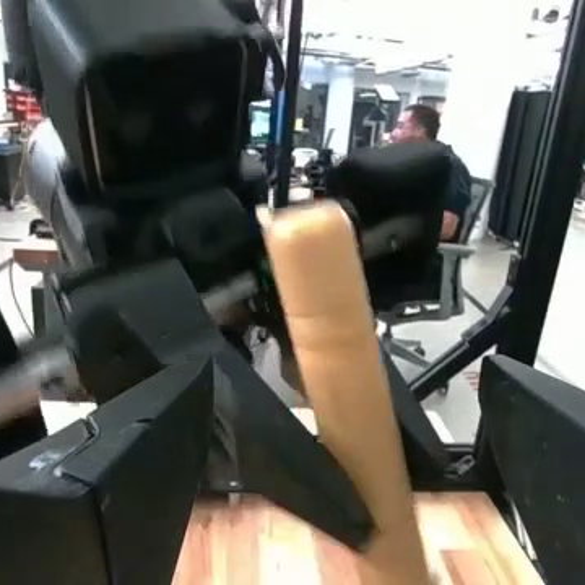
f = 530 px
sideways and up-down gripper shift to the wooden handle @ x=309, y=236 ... left: 0.9 cm / up: 3.2 cm
